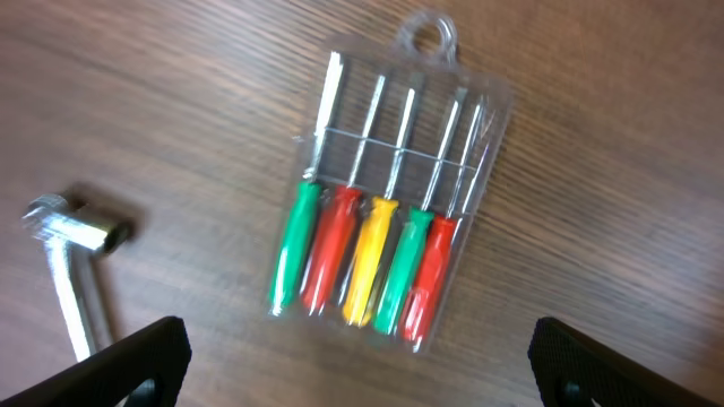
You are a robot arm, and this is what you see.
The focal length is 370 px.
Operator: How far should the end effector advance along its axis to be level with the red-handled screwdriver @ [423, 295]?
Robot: 5.3cm
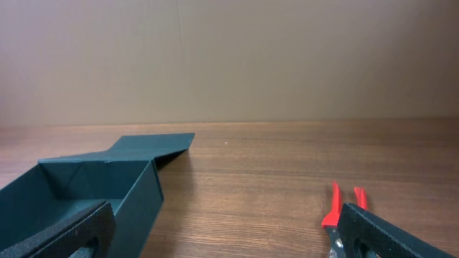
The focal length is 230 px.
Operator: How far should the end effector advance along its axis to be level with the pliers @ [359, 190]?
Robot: 21.1cm
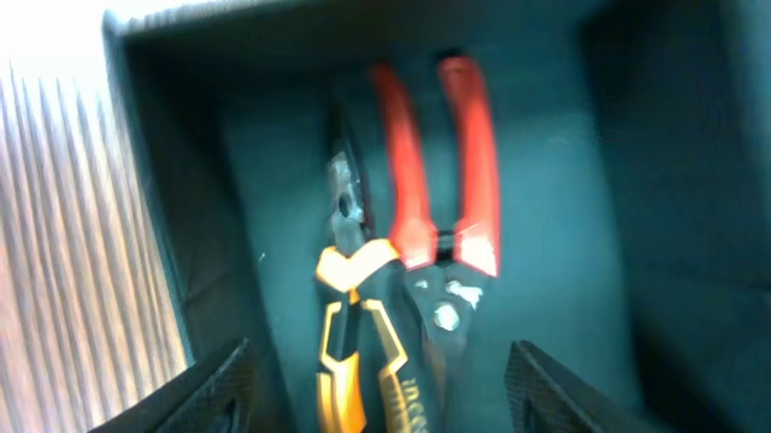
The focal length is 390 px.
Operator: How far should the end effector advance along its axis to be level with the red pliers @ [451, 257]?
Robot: 8.0cm
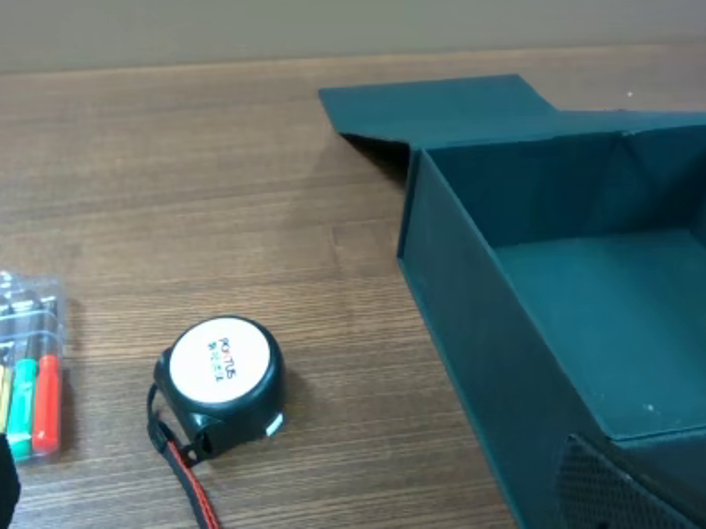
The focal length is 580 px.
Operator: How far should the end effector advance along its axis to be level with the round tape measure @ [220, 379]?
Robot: 12.8cm
